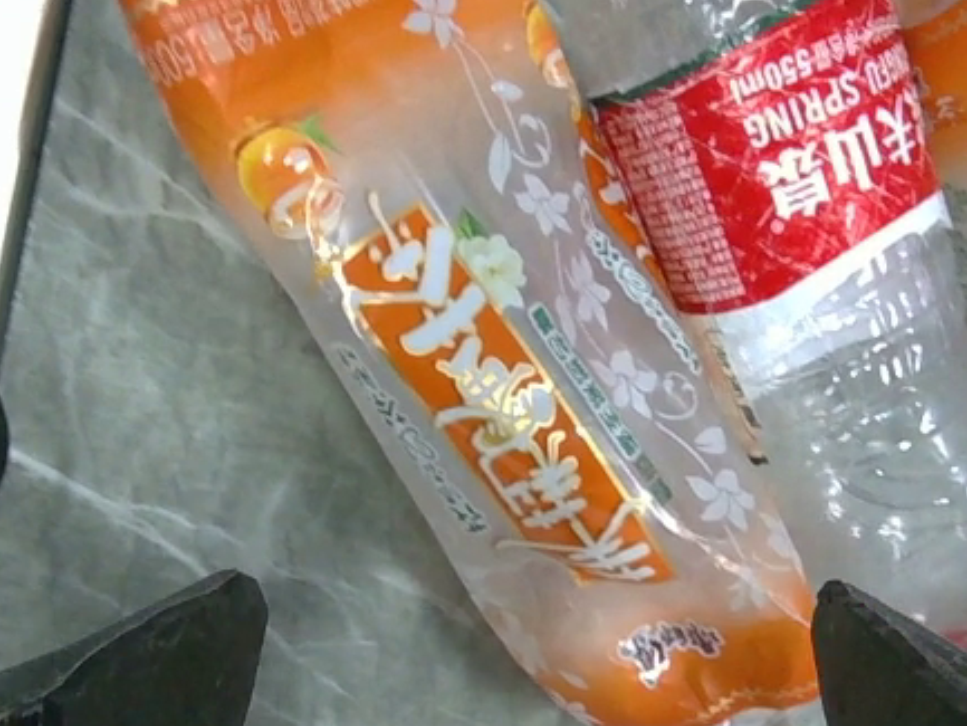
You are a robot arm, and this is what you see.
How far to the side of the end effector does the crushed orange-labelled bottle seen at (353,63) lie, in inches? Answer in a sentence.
The horizontal offset in the image from the tool tip to the crushed orange-labelled bottle seen at (353,63) is 1.1 inches to the left.

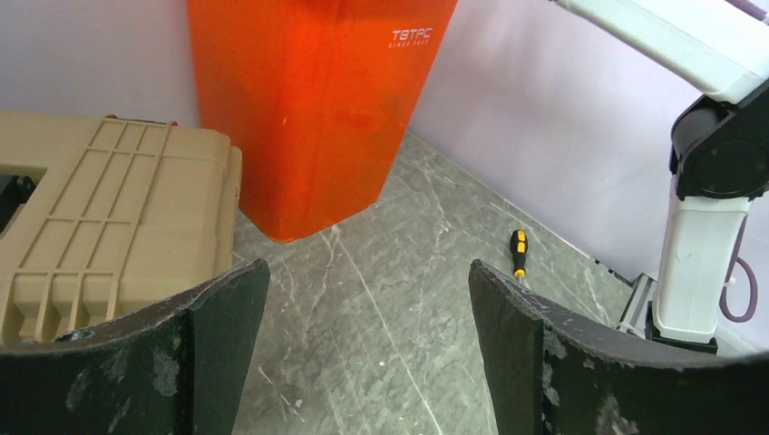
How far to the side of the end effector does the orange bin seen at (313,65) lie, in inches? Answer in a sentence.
The horizontal offset in the image from the tool tip to the orange bin seen at (313,65) is 2.7 inches to the left.

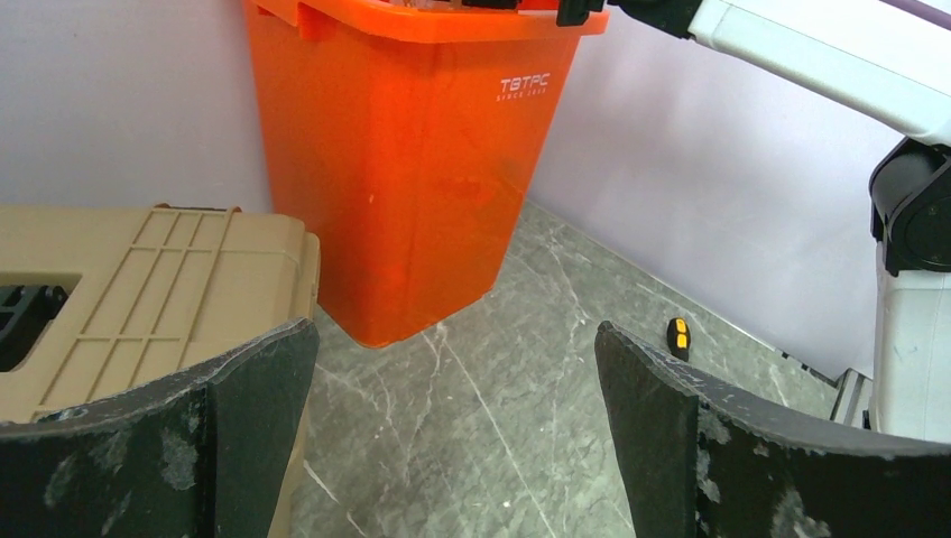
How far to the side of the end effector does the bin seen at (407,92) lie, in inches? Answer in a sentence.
The horizontal offset in the image from the tool tip to the bin seen at (407,92) is 1.9 inches to the left.

